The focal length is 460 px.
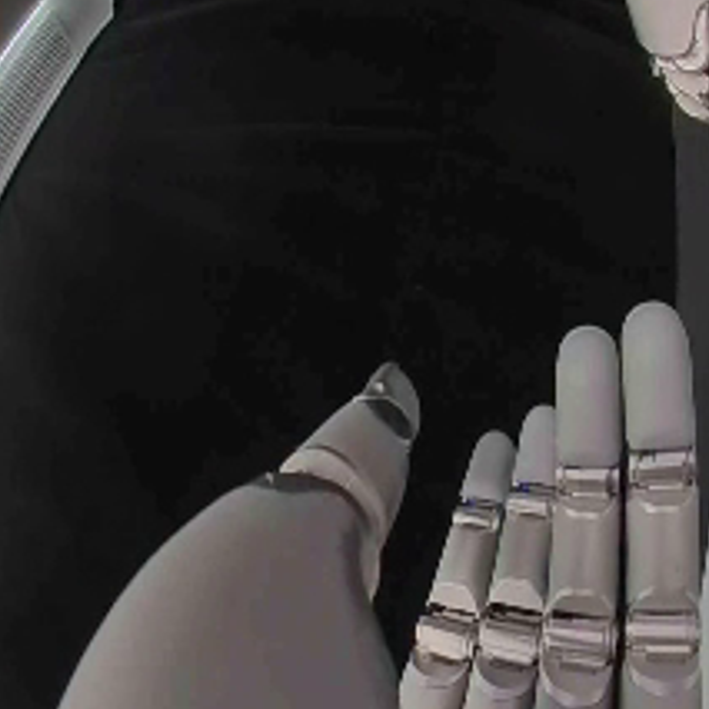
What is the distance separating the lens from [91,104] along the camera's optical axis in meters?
1.07

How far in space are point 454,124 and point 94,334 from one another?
692 mm

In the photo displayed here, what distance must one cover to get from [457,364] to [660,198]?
1.428 ft

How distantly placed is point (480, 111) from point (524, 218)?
20.3cm

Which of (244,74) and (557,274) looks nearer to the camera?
(557,274)

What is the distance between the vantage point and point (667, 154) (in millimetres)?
683

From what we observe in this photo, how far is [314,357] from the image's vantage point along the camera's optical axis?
65.6cm

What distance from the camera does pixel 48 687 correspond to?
54.2 cm

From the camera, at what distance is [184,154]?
2.884ft

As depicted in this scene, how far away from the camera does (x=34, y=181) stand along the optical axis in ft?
3.32

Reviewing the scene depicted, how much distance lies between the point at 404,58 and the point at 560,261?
0.46 m

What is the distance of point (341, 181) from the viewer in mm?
767

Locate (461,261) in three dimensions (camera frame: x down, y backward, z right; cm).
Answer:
(-11.5, -67.4, 15.5)

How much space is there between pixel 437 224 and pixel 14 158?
1.18 metres

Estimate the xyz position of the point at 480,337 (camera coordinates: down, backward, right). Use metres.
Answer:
(-0.023, -0.627, 0.175)

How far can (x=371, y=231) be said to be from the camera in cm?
71.9

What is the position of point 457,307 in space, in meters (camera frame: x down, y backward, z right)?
(-0.057, -0.649, 0.145)

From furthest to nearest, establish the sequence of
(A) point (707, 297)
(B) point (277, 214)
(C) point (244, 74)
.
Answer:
(C) point (244, 74), (B) point (277, 214), (A) point (707, 297)

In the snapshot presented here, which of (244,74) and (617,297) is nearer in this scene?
(617,297)

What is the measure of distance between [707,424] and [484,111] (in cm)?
65.2

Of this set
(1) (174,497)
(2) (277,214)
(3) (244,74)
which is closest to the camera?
(1) (174,497)

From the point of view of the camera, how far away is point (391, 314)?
661 millimetres

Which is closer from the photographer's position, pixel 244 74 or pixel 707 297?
pixel 707 297
